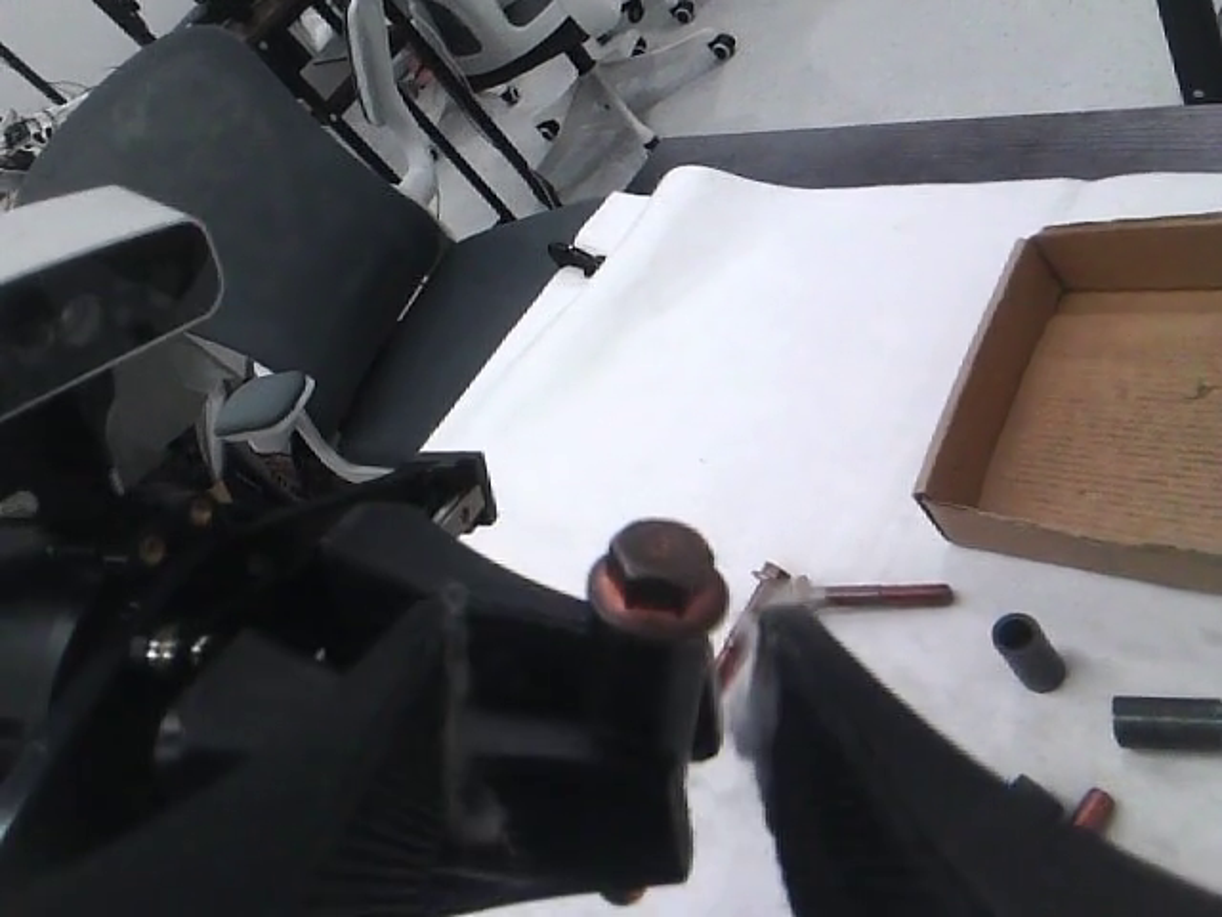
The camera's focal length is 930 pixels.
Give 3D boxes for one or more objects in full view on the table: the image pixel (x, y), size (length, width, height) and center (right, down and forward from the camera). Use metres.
black cylinder: [1020, 640]; [0.017, 0.016, 0.034]; [0.159, 0.075, 0.359] m

